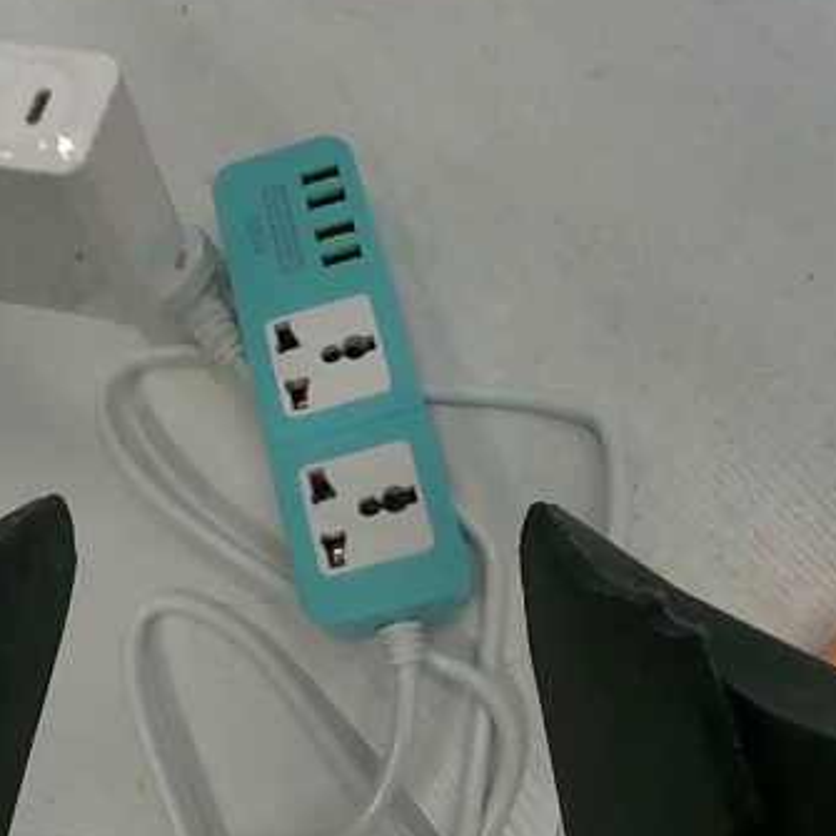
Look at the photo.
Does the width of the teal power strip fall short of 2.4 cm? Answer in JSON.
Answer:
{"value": false}
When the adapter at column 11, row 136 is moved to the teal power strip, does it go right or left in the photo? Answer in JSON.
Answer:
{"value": "right"}
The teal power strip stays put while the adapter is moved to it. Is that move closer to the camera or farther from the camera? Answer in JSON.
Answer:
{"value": "farther"}
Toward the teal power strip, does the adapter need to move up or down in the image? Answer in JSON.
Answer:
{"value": "down"}
